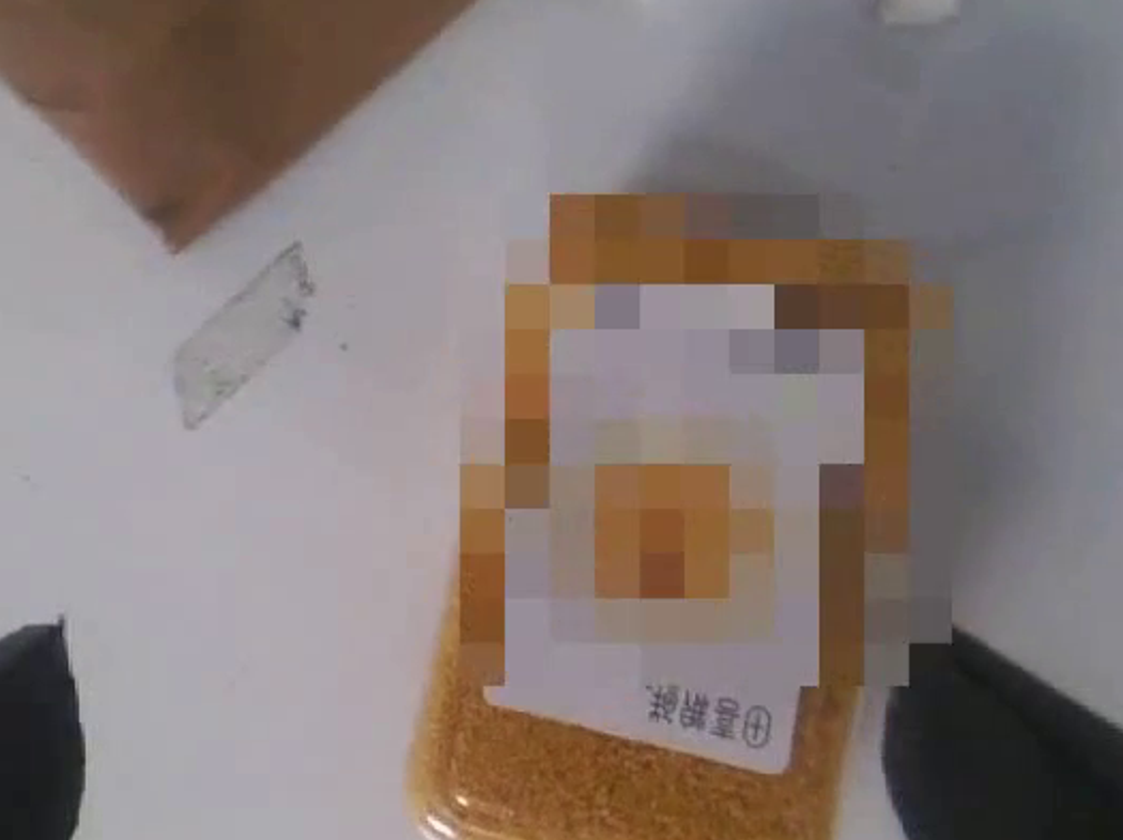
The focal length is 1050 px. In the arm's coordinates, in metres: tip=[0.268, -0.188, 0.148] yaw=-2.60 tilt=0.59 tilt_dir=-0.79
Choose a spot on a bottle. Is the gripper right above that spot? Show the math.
Bottle: pixel (668, 597)
Spot straight below the gripper: (546, 678)
Error right in the picture ≈ 0.023 m
Error up in the picture ≈ 0.015 m
Picture right, in the arm's axes = (cos(yaw), sin(yaw)) = (cos(-2.60), sin(-2.60)) = (-0.857, -0.516)
Picture up, in the arm's axes = (-sin(yaw), cos(yaw)) = (0.516, -0.857)
Move = error right * picture right + error up * picture up = 0.023 * (-0.857, -0.516) + 0.015 * (0.516, -0.857) = (-0.012, -0.025) m
New position = tip + move = (0.268, -0.188) + (-0.012, -0.025) = (0.256, -0.213) m
Distance to move = sqrt((-0.012)^2 + (-0.025)^2) = 0.028 m
Lined up (within 0.02 m)? 0.028 >= 0.02, so no
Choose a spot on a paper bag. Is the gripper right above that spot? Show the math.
Paper bag: pixel (200, 63)
Spot straight below the gripper: (546, 678)
Error right in the picture ≈ -0.077 m
Error up in the picture ≈ 0.135 m
Picture right, in the arm's axes = (cos(yaw), sin(yaw)) = (cos(-2.60), sin(-2.60)) = (-0.857, -0.516)
Picture up, in the arm's axes = (-sin(yaw), cos(yaw)) = (0.516, -0.857)
Move = error right * picture right + error up * picture up = -0.077 * (-0.857, -0.516) + 0.135 * (0.516, -0.857) = (0.136, -0.076) m
New position = tip + move = (0.268, -0.188) + (0.136, -0.076) = (0.404, -0.264) m
Distance to move = sqrt(0.136^2 + (-0.076)^2) = 0.156 m
Lined up (within 0.02 m)? 0.156 >= 0.02, so no
